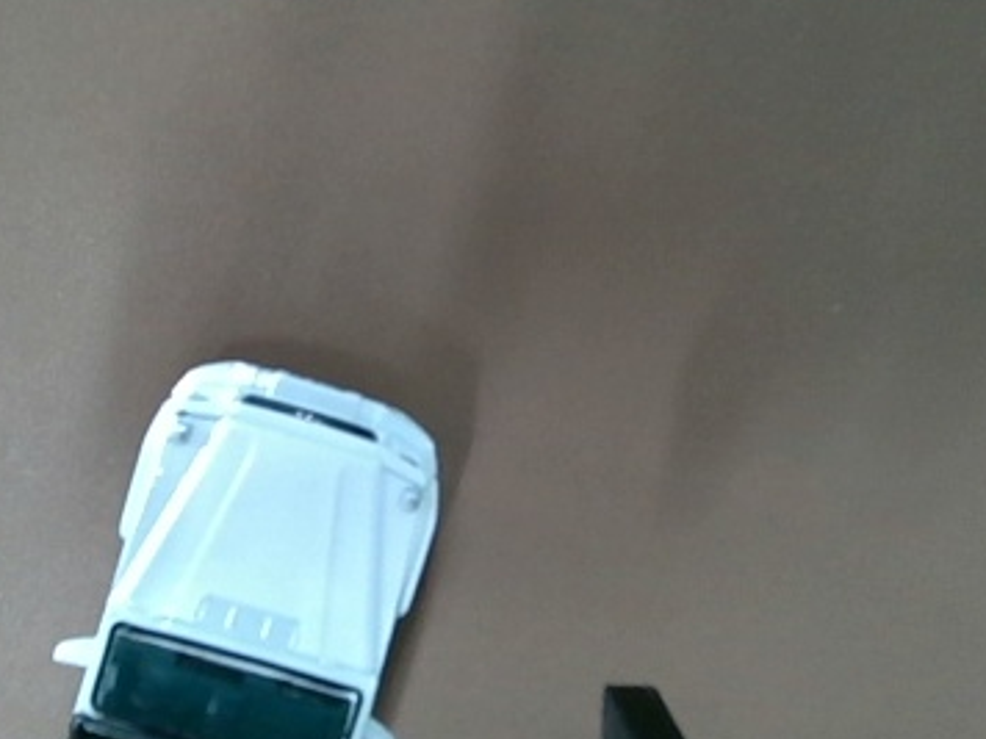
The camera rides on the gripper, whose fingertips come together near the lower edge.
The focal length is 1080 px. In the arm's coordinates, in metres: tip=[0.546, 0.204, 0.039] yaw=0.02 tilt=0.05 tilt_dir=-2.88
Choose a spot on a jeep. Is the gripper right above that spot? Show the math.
Jeep: at (253, 676)
Where the gripper would land: (296, 707)
Offset right in the image ≈ -0.006 m
Offset up in the image ≈ 0.004 m
Image right, in the arm's axes = (cos(yaw), sin(yaw)) = (cos(0.02), sin(0.02)) = (1.000, 0.020)
Image up, in the arm's axes = (-sin(yaw), cos(yaw)) = (-0.020, 1.000)
Move = offset right * image right + offset up * image up = -0.006 * (1.000, 0.020) + 0.004 * (-0.020, 1.000) = (-0.006, 0.004) m
New position = tip + move = (0.546, 0.204) + (-0.006, 0.004) = (0.540, 0.208) m
Distance to move = sqrt((-0.006)^2 + 0.004^2) = 0.007 m
Lined up (within 0.02 m)? 0.007 < 0.02, so yes
